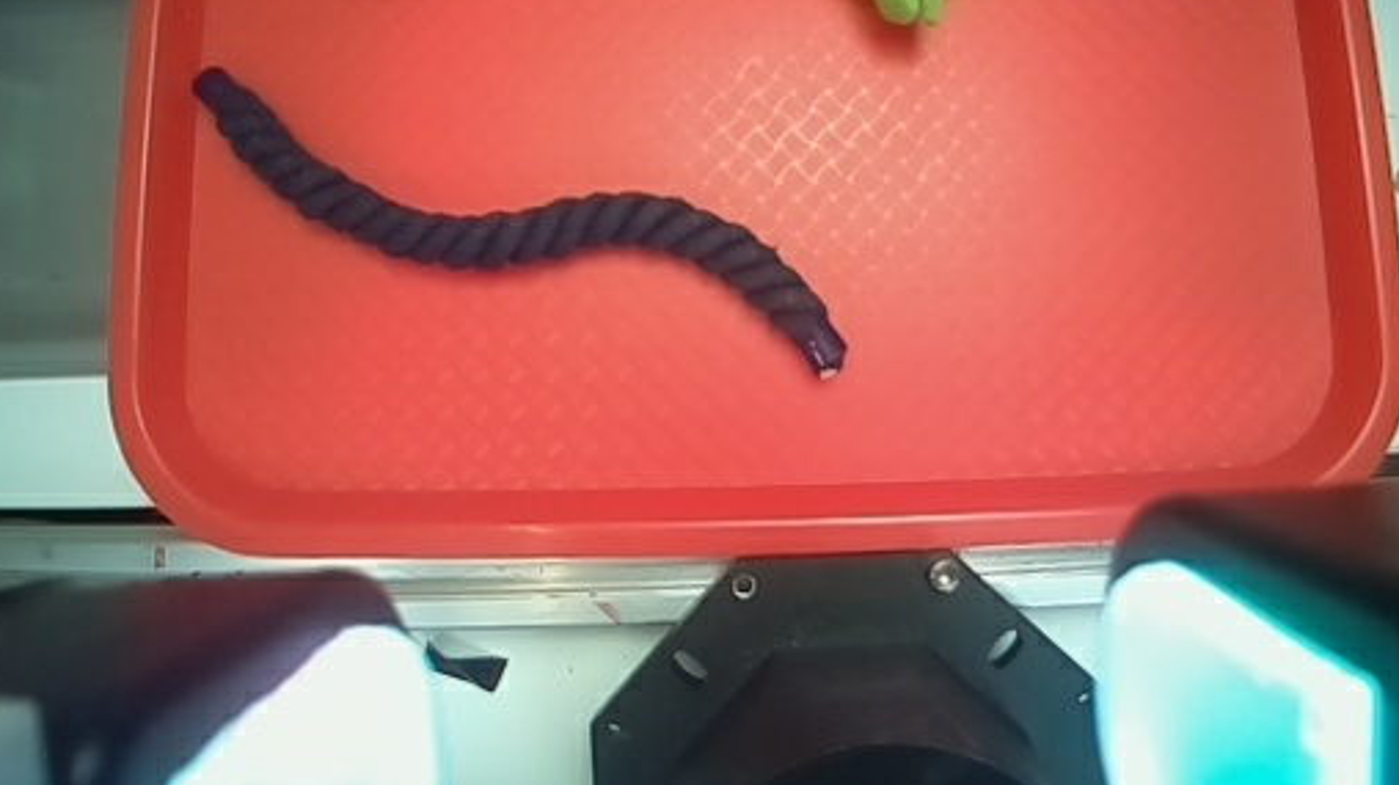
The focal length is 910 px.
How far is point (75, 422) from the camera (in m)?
0.296
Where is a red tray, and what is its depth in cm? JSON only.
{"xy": [1315, 4], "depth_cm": 29.5}
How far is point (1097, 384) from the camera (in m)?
0.287
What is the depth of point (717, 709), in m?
0.256
